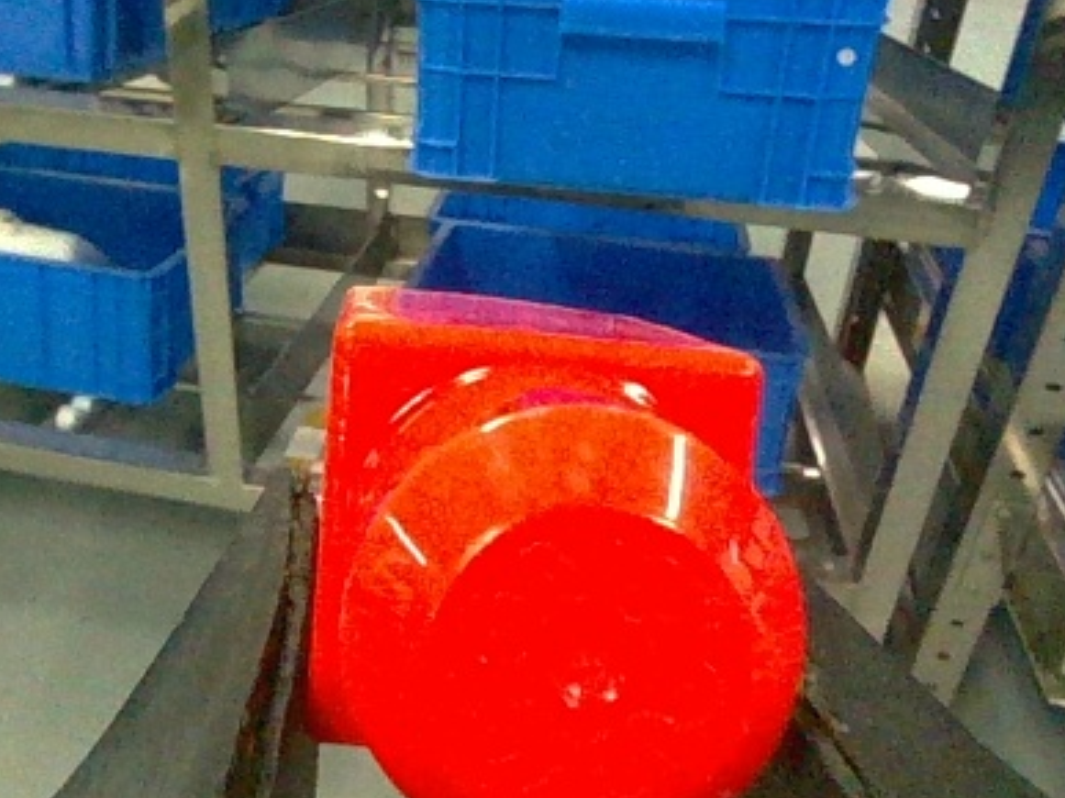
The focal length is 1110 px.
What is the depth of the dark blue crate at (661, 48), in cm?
74.4
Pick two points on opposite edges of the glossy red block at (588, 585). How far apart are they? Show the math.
Actual size ≈ 3.2 cm
Endpoints: (320, 563), (802, 604)
Size in pixels = sqrt((802 - 320)^2 + (604 - 563)^2) = 484 px
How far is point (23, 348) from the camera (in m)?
1.287
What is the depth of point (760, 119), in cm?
75.4
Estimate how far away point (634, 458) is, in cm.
6.6
